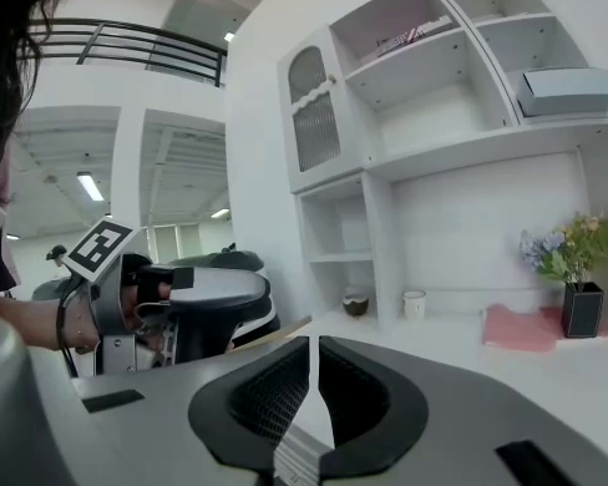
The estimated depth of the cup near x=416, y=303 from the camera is 53.8 centimetres.
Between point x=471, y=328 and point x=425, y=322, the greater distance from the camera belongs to point x=425, y=322.
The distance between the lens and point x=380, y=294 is 51.5 centimetres.
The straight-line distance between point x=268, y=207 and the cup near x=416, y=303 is 104.0 centimetres.
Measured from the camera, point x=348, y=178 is 54.3 centimetres away.
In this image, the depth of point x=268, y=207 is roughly 126.0 centimetres.
